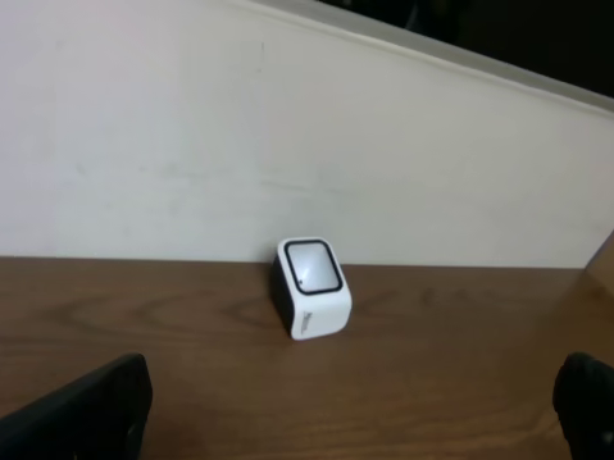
need width of the scanner at <312, 288>
(Unit: centimetres) No need to be exact.
About 10 cm.

